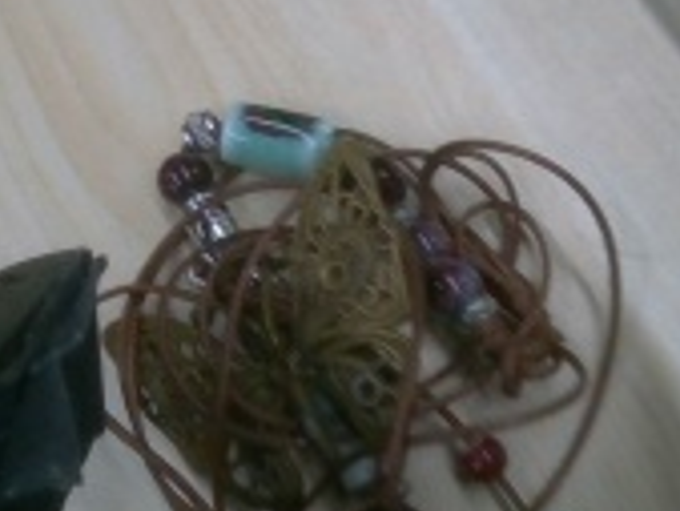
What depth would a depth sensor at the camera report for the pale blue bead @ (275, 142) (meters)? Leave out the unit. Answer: 0.123
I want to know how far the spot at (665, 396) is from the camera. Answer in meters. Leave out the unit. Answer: 0.119
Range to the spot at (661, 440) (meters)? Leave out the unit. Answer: 0.118
